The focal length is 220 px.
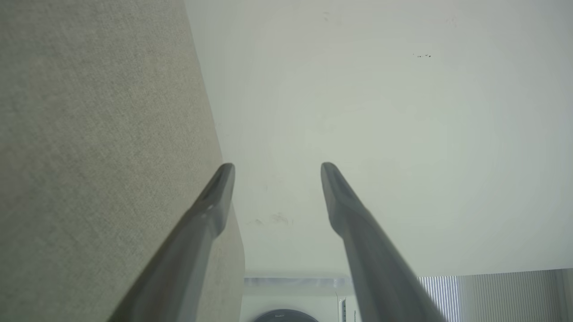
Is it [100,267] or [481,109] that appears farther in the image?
[481,109]

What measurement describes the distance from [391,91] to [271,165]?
0.426 m

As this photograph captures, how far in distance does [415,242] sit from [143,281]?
108.9 centimetres

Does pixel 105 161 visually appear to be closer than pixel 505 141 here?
Yes

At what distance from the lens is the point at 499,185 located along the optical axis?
2.630ft

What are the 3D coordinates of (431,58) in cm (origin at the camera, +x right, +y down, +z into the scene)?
(37.5, -24.3, 54.7)

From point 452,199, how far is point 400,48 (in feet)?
2.162

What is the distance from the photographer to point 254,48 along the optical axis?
0.533 metres

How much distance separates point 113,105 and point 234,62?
1.410ft

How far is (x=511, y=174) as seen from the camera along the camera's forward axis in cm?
76.8

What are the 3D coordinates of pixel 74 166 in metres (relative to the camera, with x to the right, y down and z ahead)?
(-0.136, 0.008, 0.137)

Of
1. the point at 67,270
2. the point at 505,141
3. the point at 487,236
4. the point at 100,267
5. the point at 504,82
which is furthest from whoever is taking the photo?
the point at 487,236

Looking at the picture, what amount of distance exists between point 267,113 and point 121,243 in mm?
506

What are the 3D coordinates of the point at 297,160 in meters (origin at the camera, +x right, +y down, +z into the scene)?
(0.041, 0.024, 0.734)

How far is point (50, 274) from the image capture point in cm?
12.1

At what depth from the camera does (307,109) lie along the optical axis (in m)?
0.627

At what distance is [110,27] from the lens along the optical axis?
0.164m

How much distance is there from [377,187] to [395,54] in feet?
1.528

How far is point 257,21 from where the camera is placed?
1.636ft

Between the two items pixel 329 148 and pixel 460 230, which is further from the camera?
pixel 460 230

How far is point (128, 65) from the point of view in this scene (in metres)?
0.185

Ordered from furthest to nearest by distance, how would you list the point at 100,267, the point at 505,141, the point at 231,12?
the point at 505,141 > the point at 231,12 > the point at 100,267

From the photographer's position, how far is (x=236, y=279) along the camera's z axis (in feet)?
1.611
